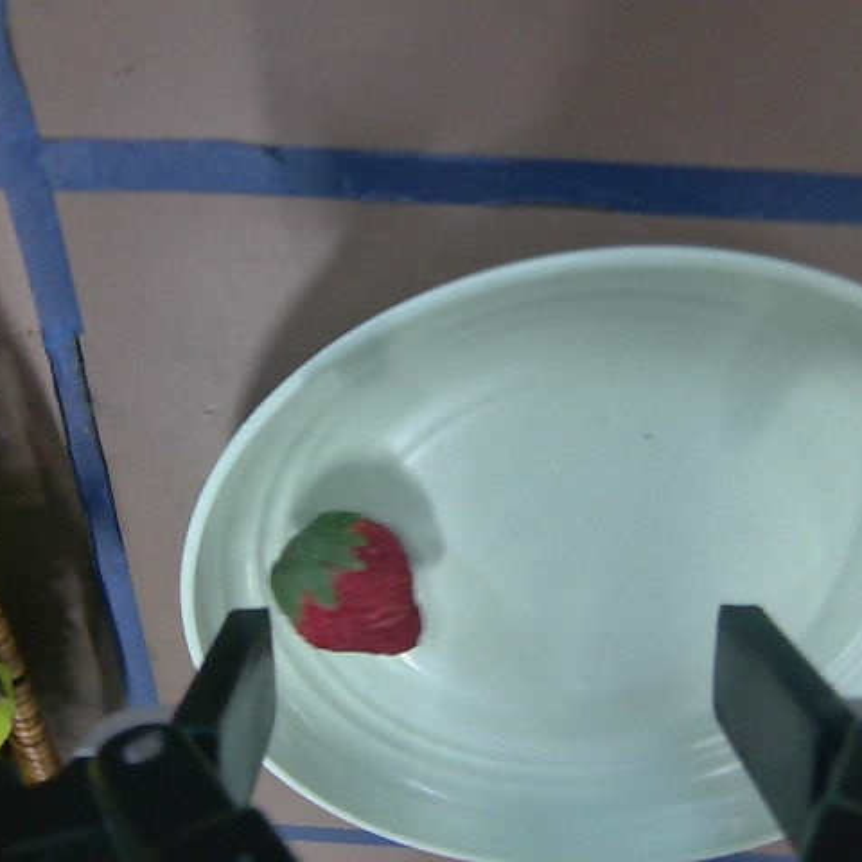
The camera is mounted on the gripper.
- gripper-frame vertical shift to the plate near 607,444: up: 28 millimetres
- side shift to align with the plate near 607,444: right: 27 millimetres
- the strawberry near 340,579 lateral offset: left: 34 millimetres
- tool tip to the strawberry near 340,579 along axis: 36 millimetres
